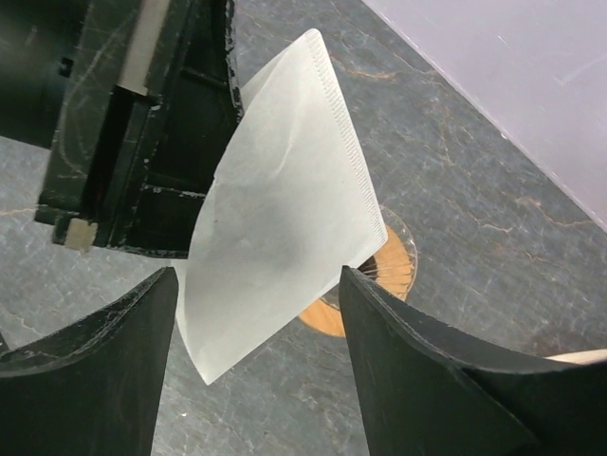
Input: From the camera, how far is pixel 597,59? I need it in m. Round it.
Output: 0.49 m.
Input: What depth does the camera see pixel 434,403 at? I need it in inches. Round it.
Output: 3 in.
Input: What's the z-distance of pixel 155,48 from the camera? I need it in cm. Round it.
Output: 10 cm.
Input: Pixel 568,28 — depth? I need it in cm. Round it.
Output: 49 cm.
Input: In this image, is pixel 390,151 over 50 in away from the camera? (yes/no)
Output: No.
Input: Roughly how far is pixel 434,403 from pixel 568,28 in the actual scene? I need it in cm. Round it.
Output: 56 cm.
